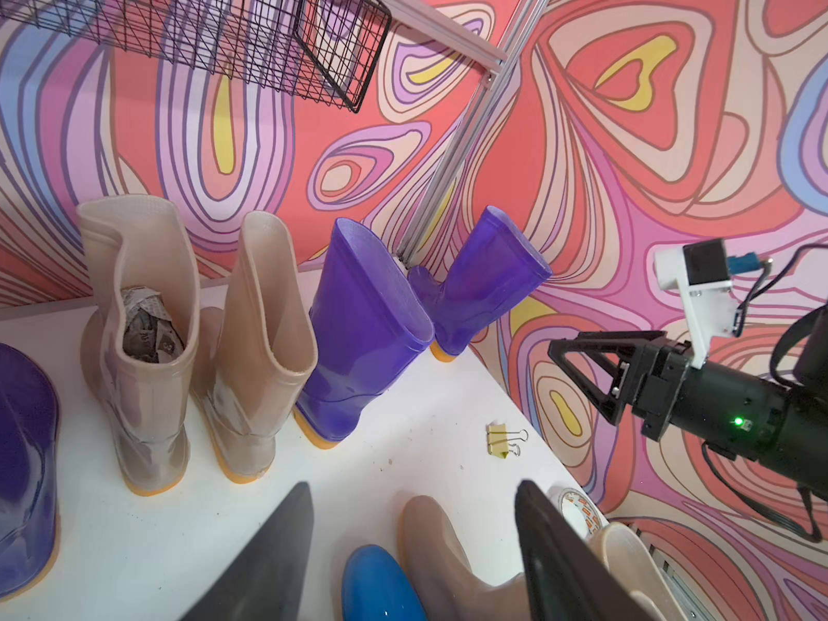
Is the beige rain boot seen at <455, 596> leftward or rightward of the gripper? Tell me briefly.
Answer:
My answer: right.
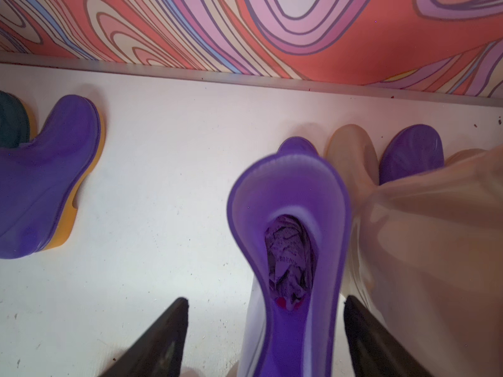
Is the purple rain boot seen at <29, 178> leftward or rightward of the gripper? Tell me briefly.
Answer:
My answer: left.
